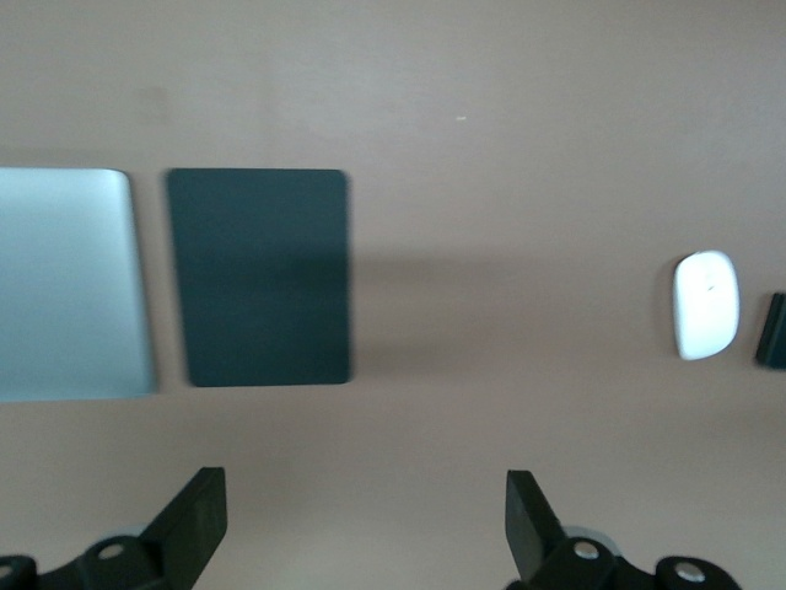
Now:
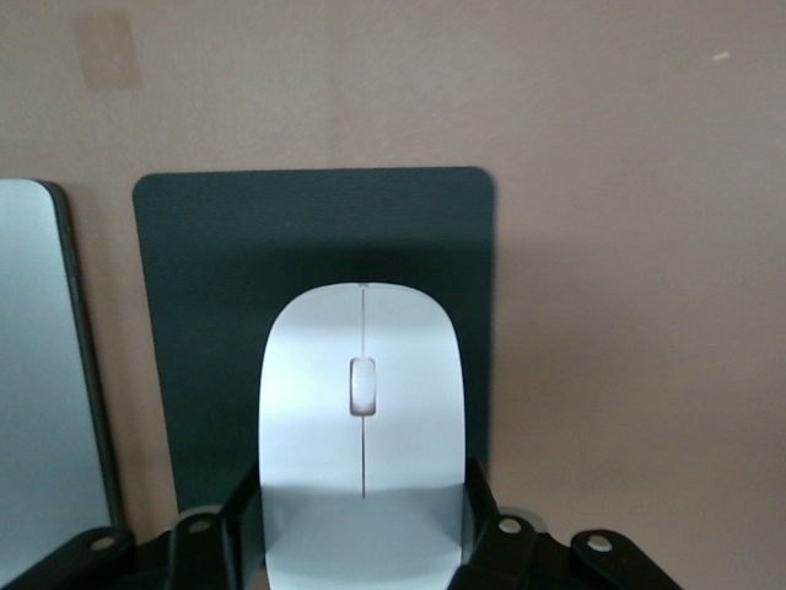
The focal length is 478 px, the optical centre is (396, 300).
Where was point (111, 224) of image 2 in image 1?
[151, 193]
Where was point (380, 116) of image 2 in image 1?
[289, 139]
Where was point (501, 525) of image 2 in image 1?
on the gripper
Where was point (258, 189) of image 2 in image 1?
[228, 176]
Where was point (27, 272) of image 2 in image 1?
[110, 217]
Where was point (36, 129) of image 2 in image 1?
[115, 144]
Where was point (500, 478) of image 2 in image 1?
[362, 335]
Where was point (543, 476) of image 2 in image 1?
[386, 334]
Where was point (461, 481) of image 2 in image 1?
on the gripper
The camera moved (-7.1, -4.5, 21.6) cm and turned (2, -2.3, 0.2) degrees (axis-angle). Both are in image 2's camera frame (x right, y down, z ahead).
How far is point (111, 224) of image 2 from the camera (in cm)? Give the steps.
Match in image 1: (151, 193)
Lens distortion: small
With the camera's turn undone = (151, 193) rotated by (-2, 2.3, -0.2) degrees = (176, 213)
Disparity in x = 176 - 111 = 65 px
Pixels from centre = 176 - 396 = -220 px
Depth = (focal length · move right - pixels from centre · move ahead) / disparity = (478 · (-7.1) - (-220) · 21.6) / 65 = (-3393.8 - (-4752)) / 65 = 1358.2 / 65 = 20.9 cm
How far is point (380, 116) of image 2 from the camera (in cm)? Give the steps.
Match in image 1: (289, 139)
Lens distortion: small
With the camera's turn undone = (289, 139) rotated by (-2, 2.3, -0.2) degrees = (310, 159)
Disparity in x = 310 - 380 = -70 px
Pixels from centre = 310 - 396 = -86 px
Depth = (focal length · move right - pixels from centre · move ahead) / disparity = (478 · (-7.1) - (-86) · 21.6) / (-70) = (-3393.8 - (-1857.6)) / (-70) = -1536.2 / (-70) = 21.9 cm
